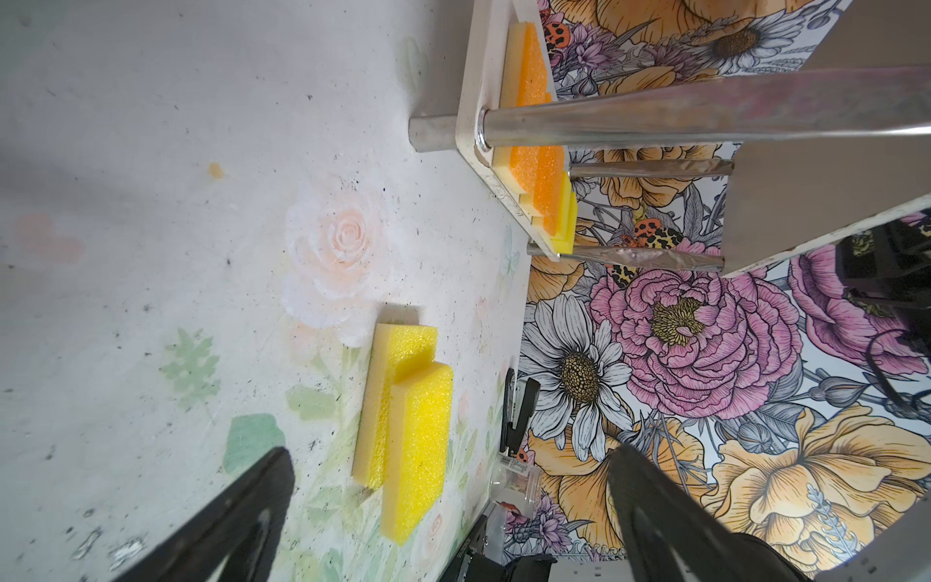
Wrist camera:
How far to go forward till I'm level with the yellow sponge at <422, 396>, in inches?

Approximately 4.9 inches.

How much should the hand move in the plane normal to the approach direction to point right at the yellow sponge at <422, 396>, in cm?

Left: 2.6 centimetres, down: 9.9 centimetres.

